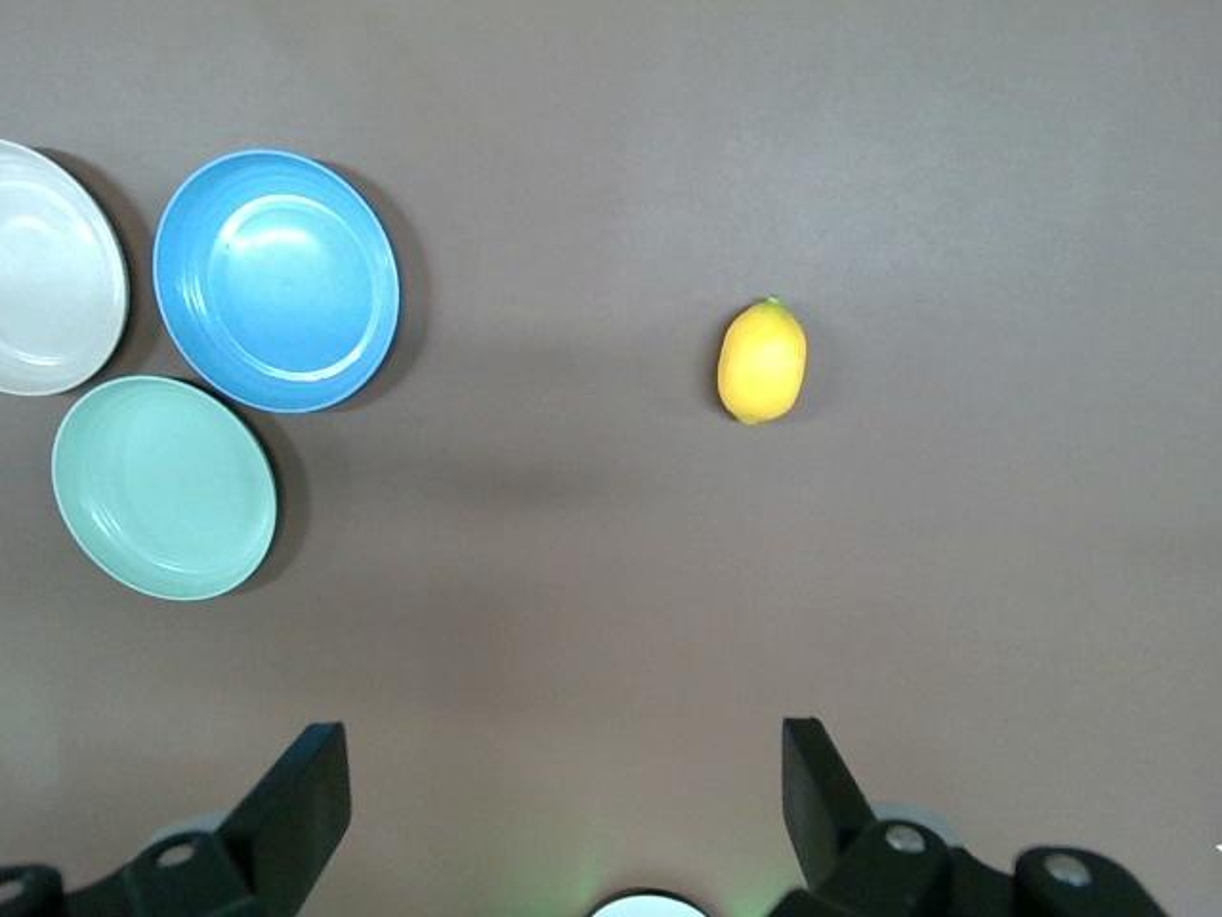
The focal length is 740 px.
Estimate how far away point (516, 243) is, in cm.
57.1
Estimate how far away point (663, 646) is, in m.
0.641
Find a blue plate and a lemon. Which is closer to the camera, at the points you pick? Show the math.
Blue plate: pixel (273, 258), depth ~ 58.7 cm
Lemon: pixel (760, 367), depth ~ 51.9 cm
Depths: 51.9 < 58.7
Closer: lemon
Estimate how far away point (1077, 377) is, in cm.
55.2
